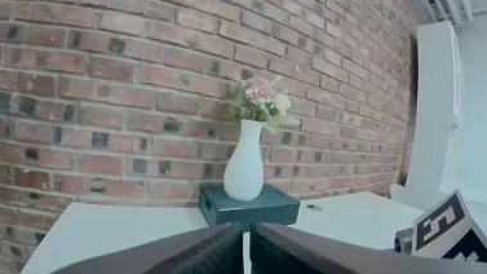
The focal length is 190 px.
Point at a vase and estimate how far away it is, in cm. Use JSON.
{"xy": [244, 169], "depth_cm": 48.4}
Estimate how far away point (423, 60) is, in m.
1.143
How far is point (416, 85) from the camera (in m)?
1.316
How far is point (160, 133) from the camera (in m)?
0.495
